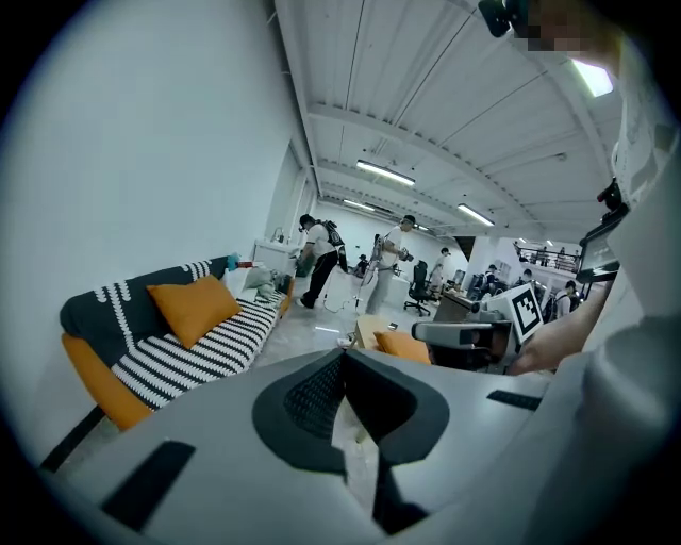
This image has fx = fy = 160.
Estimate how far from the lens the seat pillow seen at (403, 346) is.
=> ~0.91 m
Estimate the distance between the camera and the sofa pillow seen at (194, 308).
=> ~0.68 m
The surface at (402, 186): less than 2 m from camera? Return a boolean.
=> false
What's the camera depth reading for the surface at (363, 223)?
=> ~4.34 m
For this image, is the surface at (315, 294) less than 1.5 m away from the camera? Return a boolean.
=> false
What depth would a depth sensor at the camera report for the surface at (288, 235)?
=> ~2.91 m
